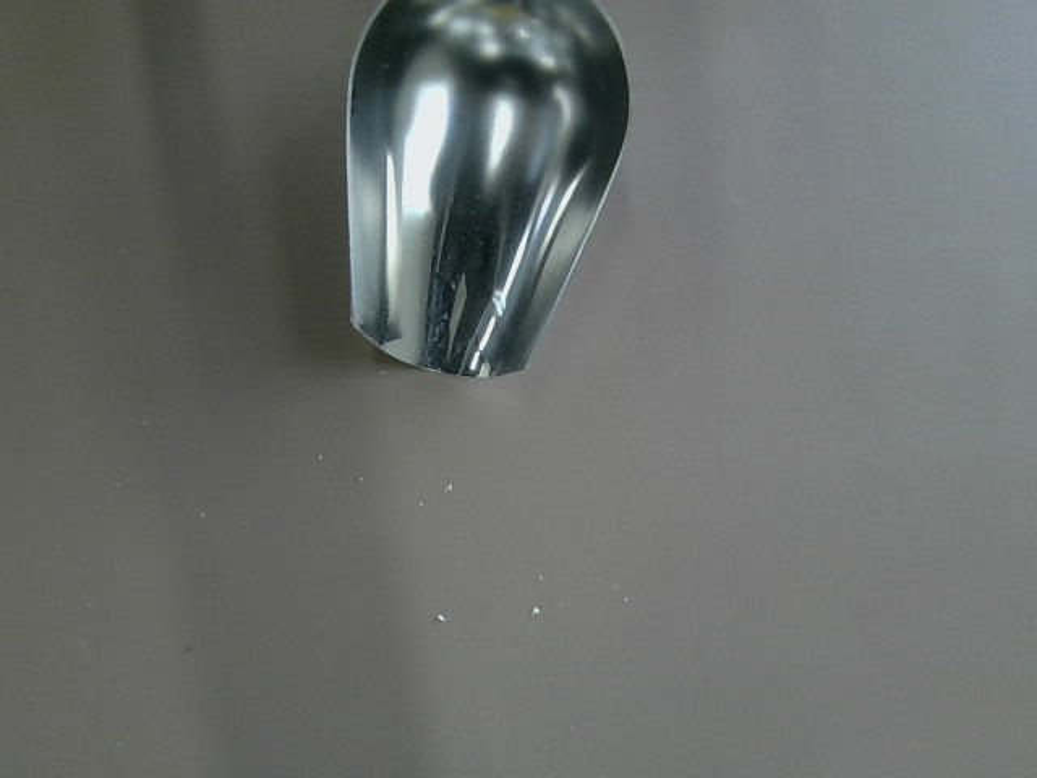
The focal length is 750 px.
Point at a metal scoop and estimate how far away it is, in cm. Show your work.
Pixel: (491, 104)
Opposite edges: (349, 188), (606, 188)
Apparent span = 606 - 349 = 257 px
Real span ~ 9.3 cm
Depth = focal length * real span / apparent span = 750 * 9.3 / 257 = 27.1 cm
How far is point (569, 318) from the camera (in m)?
0.299
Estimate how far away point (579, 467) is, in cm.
30.5
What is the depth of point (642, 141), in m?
0.293
